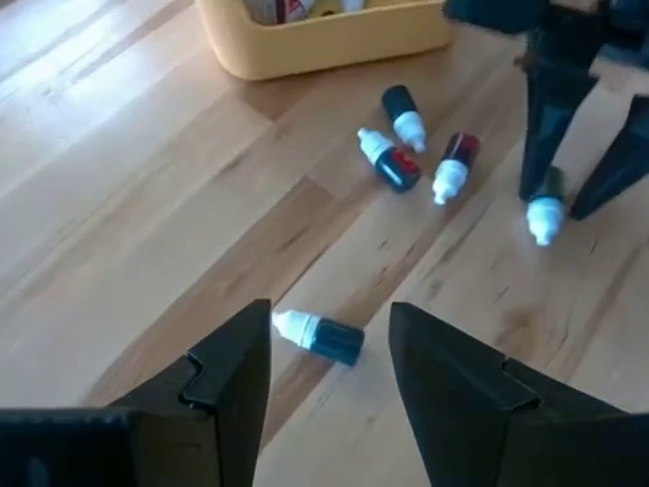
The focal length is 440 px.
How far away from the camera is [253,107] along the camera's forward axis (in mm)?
307

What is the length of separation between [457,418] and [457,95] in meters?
0.287

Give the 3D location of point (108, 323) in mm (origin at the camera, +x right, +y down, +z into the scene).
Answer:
(-119, 44, 234)

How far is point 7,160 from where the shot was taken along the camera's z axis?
0.280 m

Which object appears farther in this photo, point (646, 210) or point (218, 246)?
point (646, 210)

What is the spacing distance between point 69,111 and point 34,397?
196mm

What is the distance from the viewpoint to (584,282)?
0.840 ft

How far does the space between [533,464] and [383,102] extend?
27.4cm

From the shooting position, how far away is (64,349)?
0.743 feet

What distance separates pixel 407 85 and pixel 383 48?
32mm

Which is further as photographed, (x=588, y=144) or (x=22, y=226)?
(x=588, y=144)

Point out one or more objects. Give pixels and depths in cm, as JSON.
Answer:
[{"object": "white cap", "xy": [294, 326], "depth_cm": 22.3}]

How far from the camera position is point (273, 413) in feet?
0.713

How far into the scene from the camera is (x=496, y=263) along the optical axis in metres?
0.259

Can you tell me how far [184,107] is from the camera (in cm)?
30.5

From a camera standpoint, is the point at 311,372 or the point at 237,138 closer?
the point at 311,372

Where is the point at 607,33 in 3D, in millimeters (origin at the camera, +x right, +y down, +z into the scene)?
(132, -98, 212)

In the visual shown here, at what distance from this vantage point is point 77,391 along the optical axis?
21.7cm
